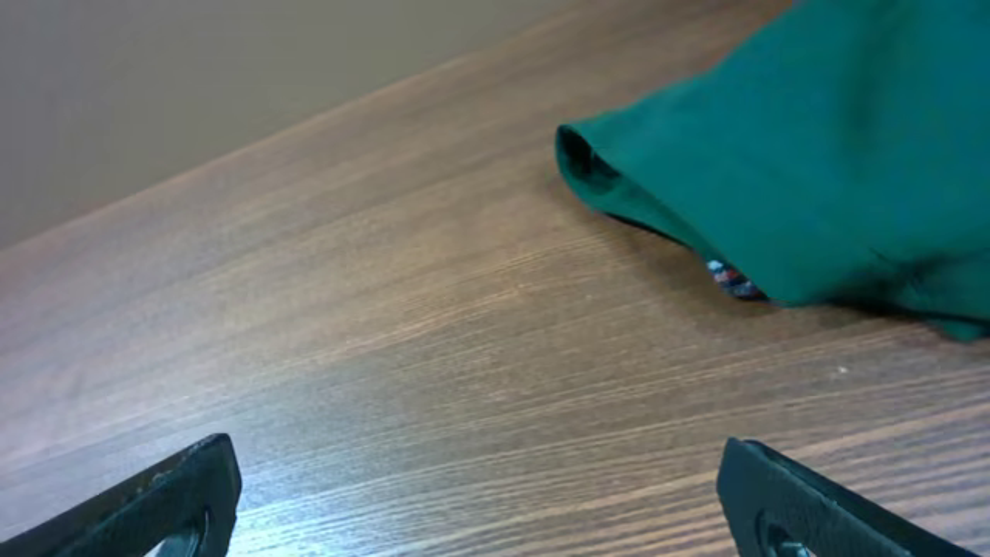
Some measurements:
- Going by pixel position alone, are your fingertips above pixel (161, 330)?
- no
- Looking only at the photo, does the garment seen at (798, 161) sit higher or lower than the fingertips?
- higher
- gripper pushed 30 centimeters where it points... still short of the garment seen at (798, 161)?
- no
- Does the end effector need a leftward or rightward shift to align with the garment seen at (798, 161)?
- right
